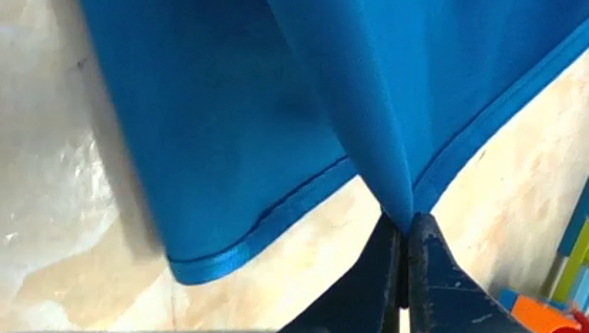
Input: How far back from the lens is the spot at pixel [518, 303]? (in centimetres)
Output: 34.2 cm
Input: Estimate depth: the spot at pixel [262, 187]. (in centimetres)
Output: 19.0 cm
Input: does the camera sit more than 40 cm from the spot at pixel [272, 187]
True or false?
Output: false
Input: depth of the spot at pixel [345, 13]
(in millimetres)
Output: 142 mm
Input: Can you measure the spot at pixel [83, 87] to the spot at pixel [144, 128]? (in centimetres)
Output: 1.8 cm
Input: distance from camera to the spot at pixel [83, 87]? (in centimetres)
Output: 15.1 cm
